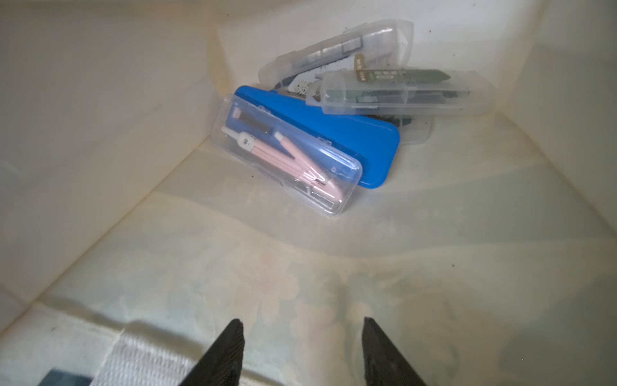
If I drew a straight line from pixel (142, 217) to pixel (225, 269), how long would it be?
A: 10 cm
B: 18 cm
A
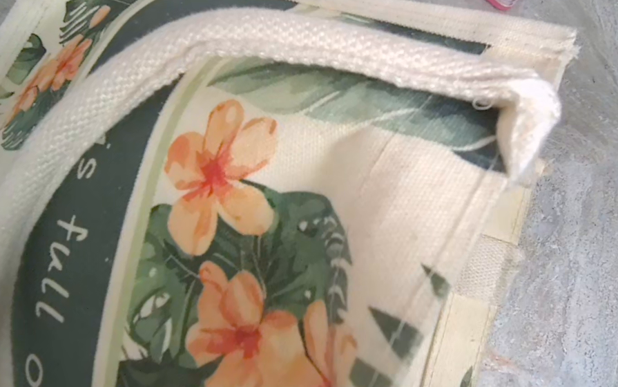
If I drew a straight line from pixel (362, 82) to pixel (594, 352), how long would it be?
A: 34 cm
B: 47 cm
A
